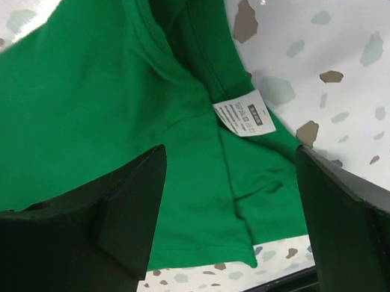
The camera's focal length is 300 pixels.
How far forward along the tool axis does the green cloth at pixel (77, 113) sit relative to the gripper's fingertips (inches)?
1 inch
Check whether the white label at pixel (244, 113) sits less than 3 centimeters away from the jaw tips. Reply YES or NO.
NO
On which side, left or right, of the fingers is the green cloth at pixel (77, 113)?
left
